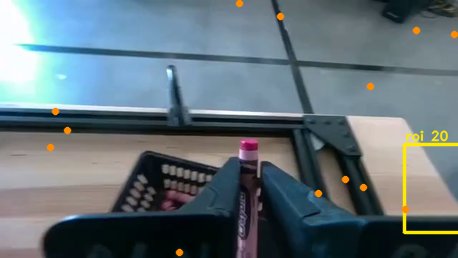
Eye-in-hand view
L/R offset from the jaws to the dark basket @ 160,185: 8 cm to the left
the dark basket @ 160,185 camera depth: 23 cm
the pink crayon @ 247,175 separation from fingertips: 1 cm
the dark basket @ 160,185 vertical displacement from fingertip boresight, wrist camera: 8 cm down
